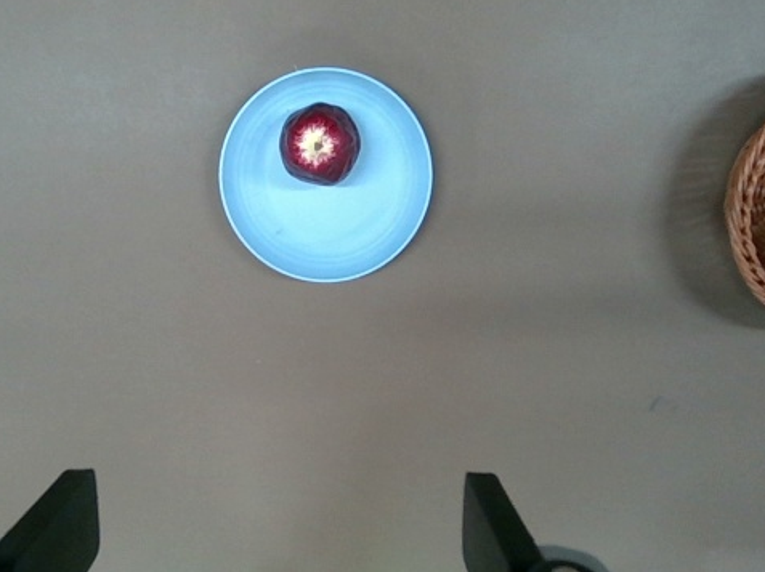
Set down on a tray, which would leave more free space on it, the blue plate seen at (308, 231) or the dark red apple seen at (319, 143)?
The dark red apple
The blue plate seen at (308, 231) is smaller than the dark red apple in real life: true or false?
False
